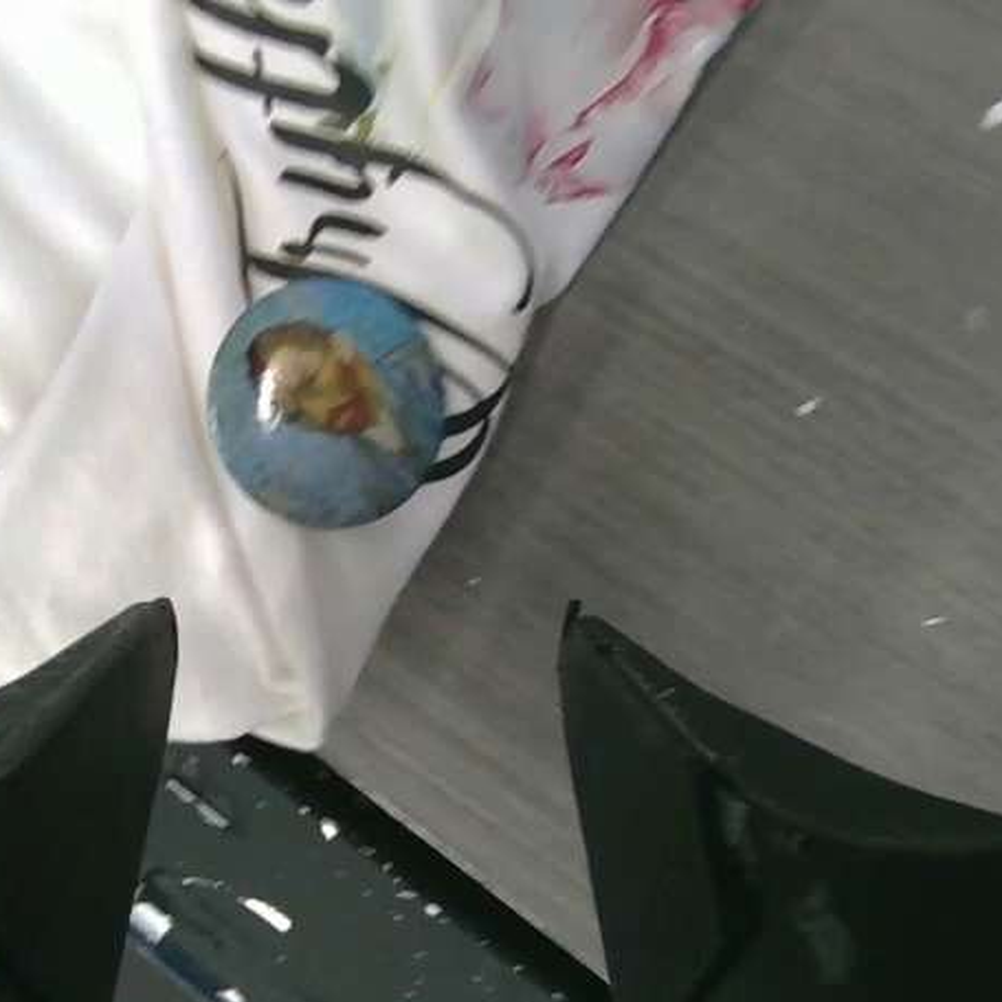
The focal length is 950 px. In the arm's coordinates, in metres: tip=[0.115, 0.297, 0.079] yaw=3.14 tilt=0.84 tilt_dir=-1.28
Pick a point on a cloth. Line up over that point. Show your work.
Cloth: pixel (93, 163)
Spot straight below the gripper: (460, 580)
Gap right in the picture: about -0.067 m
Gap up in the picture: about 0.086 m
Picture right, in the arm's axes = (cos(yaw), sin(yaw)) = (cos(3.14), sin(3.14)) = (-1.000, 0.002)
Picture up, in the arm's axes = (-sin(yaw), cos(yaw)) = (-0.002, -1.000)
Move = gap right * picture right + gap up * picture up = -0.067 * (-1.000, 0.002) + 0.086 * (-0.002, -1.000) = (0.067, -0.086) m
Target = tip + move = (0.115, 0.297) + (0.067, -0.086) = (0.182, 0.211) m
Distance to move = sqrt(0.067^2 + (-0.086)^2) = 0.109 m
Lined up before the move (within 0.02 m)? 0.109 >= 0.02, so no
